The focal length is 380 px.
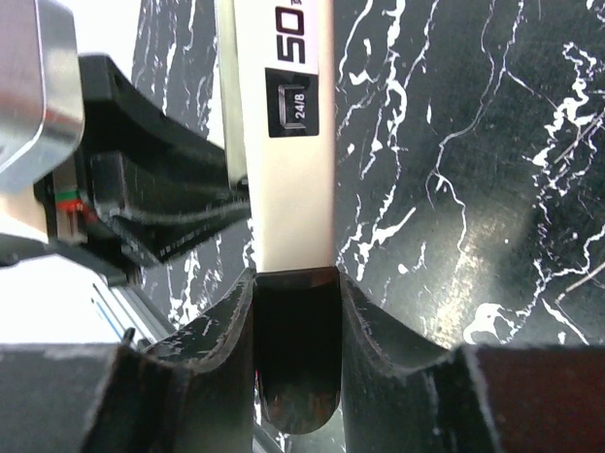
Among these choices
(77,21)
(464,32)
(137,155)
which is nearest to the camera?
(137,155)

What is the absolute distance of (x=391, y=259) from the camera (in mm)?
245

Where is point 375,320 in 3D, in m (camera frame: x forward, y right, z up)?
(0.093, 0.018, -0.023)

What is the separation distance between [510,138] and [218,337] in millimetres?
183

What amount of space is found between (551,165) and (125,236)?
0.198 metres

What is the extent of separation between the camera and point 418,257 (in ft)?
0.762

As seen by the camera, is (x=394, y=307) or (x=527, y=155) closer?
(x=527, y=155)

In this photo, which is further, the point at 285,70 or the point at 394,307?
the point at 394,307

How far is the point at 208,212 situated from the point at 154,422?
164mm

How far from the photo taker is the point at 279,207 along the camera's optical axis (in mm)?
112

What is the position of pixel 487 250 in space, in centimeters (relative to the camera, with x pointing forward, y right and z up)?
(20.3, 10.0, -1.3)

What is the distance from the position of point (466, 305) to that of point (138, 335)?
45.8cm

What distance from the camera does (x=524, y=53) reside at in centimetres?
19.0

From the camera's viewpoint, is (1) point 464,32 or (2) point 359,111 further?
(2) point 359,111

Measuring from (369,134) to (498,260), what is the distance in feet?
0.374

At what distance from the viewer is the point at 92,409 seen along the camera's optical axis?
0.031m

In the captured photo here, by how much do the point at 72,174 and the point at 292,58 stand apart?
0.279 ft

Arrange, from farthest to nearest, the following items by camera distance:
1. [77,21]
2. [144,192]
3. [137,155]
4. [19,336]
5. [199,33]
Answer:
[19,336], [77,21], [199,33], [137,155], [144,192]

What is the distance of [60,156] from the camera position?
95mm

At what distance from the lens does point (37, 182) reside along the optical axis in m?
0.126

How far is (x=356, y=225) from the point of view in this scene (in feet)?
0.867

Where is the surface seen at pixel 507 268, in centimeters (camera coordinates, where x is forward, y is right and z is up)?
(19.6, 10.7, -2.2)

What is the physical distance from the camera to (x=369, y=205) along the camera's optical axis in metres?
0.257
